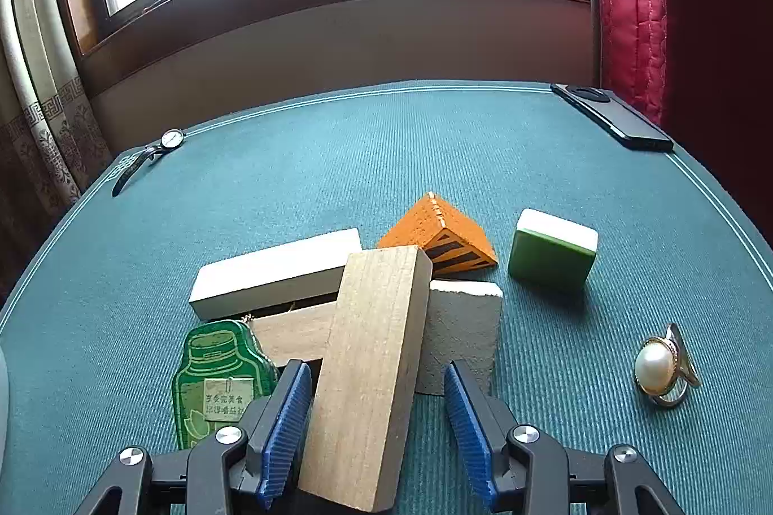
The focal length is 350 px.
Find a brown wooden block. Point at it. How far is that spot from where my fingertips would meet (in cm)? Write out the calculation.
Where the fingertips would meet: at (383, 373), depth ~ 12.9 cm
Brown wooden block: at (370, 365), depth ~ 10.8 cm
Forward = object depth - fingertip depth = 10.8 - 12.9 = -2.1 cm
Right of the fingertips ~ -0.4 cm
Down from the fingertips ~ -0.8 cm
Distance = sqrt(forward**2 + right**2 + down**2) = sqrt((-2.1)**2 + (-0.4)**2 + (-0.8)**2) = 2.3 cm
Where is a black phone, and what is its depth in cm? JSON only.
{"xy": [602, 105], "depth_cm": 30.1}
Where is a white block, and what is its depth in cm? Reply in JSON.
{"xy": [304, 269], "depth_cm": 16.2}
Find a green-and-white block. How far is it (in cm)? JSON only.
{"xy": [554, 253], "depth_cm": 14.3}
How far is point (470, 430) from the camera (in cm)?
8.6
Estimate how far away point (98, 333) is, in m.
0.175
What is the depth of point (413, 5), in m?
0.439
